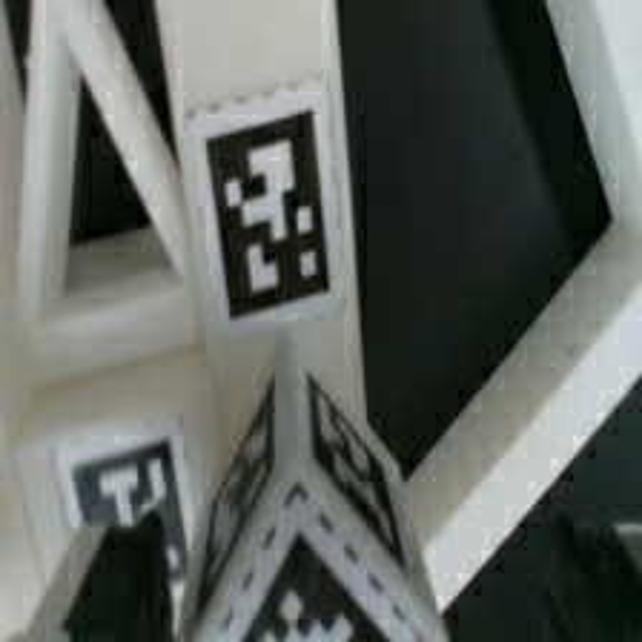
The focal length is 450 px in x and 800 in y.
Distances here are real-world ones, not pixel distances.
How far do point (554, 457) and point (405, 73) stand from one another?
10.7cm

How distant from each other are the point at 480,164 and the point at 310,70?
0.127 meters

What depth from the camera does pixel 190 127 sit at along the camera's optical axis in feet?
0.268

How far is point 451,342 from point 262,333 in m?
0.133

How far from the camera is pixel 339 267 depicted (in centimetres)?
9.0

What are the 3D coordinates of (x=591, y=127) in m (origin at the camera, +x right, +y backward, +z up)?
(0.108, -0.185, 0.043)

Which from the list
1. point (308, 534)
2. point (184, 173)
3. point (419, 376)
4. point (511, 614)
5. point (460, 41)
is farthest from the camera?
point (511, 614)

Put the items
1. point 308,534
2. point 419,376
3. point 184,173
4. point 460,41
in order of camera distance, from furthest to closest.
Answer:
1. point 419,376
2. point 460,41
3. point 184,173
4. point 308,534

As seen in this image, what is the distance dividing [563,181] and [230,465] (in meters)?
0.167

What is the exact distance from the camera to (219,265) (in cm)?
8.8

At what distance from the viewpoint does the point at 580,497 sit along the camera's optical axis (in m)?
0.227

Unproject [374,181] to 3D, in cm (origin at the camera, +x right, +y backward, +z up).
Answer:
(2.0, -18.7, 3.1)

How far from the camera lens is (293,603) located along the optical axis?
0.065 m

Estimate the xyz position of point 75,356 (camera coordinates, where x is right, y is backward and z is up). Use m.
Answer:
(-0.052, -0.095, -0.005)

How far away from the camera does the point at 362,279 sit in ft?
0.639

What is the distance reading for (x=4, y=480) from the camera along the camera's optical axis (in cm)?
9.2

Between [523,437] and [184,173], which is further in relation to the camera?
[523,437]

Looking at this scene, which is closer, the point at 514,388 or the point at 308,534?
the point at 308,534

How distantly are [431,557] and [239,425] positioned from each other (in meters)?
0.122

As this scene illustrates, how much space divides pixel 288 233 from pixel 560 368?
143 mm

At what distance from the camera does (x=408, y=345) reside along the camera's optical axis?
0.665 ft

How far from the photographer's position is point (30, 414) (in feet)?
0.309

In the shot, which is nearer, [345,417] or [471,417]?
[345,417]
